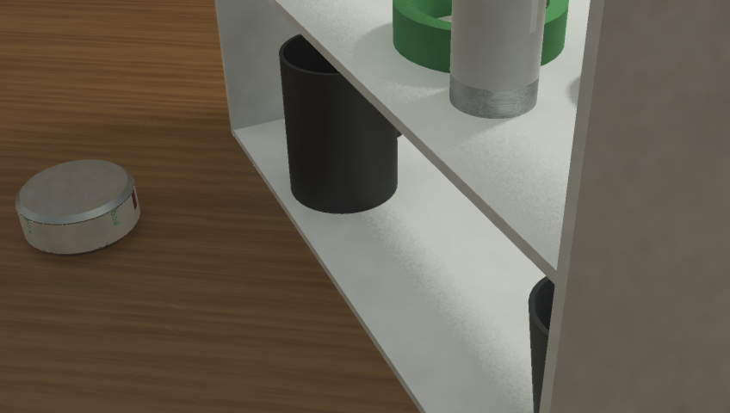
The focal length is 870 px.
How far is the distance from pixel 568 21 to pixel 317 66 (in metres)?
0.221

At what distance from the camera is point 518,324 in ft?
1.786

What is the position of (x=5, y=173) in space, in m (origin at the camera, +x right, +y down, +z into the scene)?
(-0.300, -0.028, 0.725)

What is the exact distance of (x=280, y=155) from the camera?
0.725 metres

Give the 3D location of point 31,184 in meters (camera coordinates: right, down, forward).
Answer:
(-0.247, -0.016, 0.643)

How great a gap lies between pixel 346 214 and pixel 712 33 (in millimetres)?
397

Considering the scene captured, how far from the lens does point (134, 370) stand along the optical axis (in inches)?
20.83

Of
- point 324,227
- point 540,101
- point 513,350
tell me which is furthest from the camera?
point 324,227

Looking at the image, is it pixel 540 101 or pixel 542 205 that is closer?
pixel 542 205

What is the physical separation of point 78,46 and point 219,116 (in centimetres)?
24.5

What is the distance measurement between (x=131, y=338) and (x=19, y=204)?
0.149m

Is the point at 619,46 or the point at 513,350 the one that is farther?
the point at 513,350

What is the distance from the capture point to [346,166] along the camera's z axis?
628 millimetres

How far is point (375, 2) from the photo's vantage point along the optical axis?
1.785ft

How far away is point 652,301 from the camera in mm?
340

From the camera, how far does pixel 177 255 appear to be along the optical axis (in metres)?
0.624

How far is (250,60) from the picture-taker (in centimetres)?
73.6

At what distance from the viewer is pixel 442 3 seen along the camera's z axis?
1.691 feet

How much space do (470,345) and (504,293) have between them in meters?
0.055

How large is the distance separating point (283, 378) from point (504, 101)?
0.220m

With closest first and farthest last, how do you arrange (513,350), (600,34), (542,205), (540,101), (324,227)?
(600,34) < (542,205) < (540,101) < (513,350) < (324,227)

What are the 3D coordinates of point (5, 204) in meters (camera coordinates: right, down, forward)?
(-0.283, -0.002, 0.686)

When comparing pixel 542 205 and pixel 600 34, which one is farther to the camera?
pixel 542 205
